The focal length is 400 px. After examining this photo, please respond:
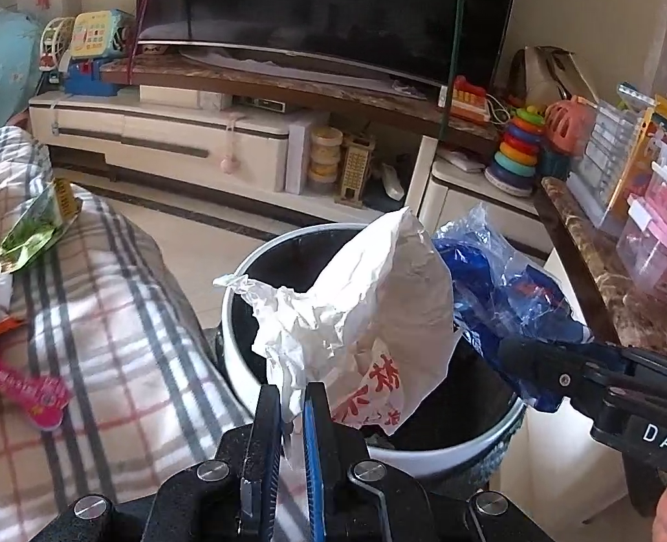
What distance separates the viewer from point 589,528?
415mm

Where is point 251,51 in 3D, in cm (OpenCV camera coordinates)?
(-24.8, -72.4, 114.8)

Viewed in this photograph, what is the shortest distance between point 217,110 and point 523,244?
0.984 metres

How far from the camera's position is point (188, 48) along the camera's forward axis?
1201 mm

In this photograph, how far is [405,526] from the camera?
0.196 ft

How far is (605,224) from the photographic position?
56.4cm

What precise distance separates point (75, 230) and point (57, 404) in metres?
0.181

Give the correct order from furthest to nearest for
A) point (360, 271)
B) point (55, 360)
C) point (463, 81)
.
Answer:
point (463, 81), point (55, 360), point (360, 271)

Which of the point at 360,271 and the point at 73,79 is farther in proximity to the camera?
the point at 73,79

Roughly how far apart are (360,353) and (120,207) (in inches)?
51.62

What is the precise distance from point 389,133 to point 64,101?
120.9 cm

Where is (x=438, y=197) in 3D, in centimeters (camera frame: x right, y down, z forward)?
(28.8, -20.1, 105.5)

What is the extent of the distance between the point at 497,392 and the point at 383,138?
1168mm

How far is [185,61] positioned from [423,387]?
1.354 m

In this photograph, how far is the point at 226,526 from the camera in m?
0.063

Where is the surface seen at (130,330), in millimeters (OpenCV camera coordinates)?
(-125, 36, 222)

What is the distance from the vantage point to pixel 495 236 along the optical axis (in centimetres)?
17.7

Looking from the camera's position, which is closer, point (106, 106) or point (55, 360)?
point (55, 360)

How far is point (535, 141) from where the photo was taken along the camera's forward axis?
912mm

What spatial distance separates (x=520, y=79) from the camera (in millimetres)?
1056

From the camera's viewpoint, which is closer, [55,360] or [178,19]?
[55,360]

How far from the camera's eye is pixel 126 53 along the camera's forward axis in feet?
3.900

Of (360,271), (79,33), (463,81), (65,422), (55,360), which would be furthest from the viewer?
(79,33)
